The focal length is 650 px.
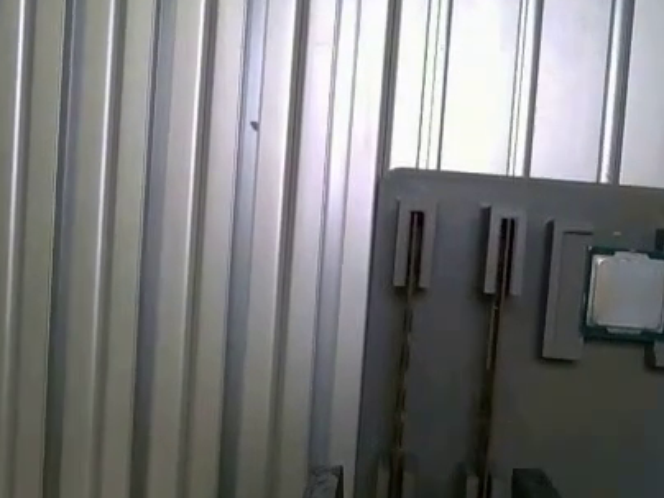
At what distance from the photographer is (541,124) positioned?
27.4cm

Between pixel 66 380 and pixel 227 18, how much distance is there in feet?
0.565

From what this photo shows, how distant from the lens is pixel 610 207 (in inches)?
10.43

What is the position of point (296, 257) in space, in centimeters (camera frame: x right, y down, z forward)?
(-1.5, 0.4, 28.3)

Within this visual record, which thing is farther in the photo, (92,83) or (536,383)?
(92,83)

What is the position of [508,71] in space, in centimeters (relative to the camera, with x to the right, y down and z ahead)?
(7.6, -7.6, 27.6)

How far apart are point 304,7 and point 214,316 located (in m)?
0.138

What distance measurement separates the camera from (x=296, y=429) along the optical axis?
0.927 ft

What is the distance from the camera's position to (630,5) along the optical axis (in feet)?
0.897

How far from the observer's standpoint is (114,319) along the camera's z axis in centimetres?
28.9

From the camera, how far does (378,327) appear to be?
0.902 ft

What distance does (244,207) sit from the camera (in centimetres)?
28.5

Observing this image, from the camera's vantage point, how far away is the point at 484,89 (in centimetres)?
27.6

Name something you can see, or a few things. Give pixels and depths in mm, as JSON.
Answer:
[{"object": "grey parts fixture", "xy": [628, 428], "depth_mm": 265}, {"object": "processor chip", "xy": [627, 293], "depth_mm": 254}, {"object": "ram", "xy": [492, 360], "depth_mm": 268}]

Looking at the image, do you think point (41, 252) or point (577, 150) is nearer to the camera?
point (577, 150)

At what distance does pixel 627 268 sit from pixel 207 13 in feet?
0.675

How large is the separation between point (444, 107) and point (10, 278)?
0.203m
